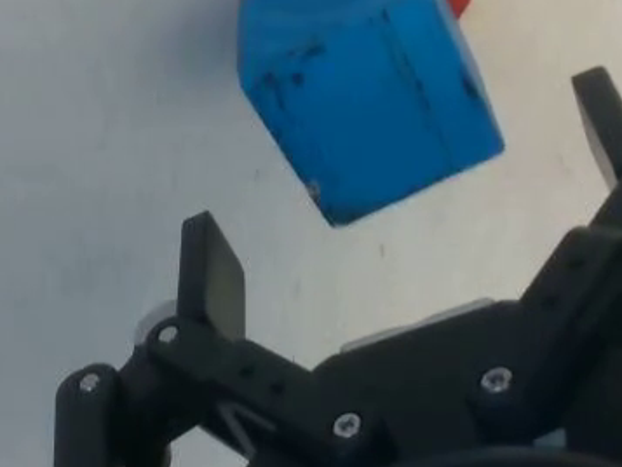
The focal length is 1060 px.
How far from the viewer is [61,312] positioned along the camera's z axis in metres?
0.42

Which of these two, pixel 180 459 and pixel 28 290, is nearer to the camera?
pixel 28 290

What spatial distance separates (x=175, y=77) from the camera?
1.194 feet

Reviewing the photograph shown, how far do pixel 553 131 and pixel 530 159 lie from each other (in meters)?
0.01

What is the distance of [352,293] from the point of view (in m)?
0.42

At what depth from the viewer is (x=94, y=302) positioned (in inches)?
16.46

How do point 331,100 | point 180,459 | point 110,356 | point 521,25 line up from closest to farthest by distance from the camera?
1. point 331,100
2. point 521,25
3. point 110,356
4. point 180,459

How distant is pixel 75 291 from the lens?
1.361 ft

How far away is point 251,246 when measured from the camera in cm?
40.6

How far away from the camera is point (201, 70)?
36.3 cm

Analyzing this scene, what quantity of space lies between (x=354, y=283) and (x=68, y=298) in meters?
0.11

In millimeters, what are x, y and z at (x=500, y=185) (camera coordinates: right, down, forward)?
(70, -17, 395)

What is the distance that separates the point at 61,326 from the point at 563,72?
21.5cm

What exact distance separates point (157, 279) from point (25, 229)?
54mm

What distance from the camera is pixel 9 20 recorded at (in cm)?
35.0

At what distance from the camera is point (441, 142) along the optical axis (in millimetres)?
265

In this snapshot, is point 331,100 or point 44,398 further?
point 44,398

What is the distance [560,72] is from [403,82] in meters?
0.13

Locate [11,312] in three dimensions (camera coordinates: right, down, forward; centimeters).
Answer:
(-12.0, 3.2, 42.0)

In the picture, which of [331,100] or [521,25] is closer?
[331,100]

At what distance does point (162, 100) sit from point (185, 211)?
0.152 feet

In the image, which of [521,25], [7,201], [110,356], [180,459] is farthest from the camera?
[180,459]

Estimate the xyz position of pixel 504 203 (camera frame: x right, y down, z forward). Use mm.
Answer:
(72, -11, 399)
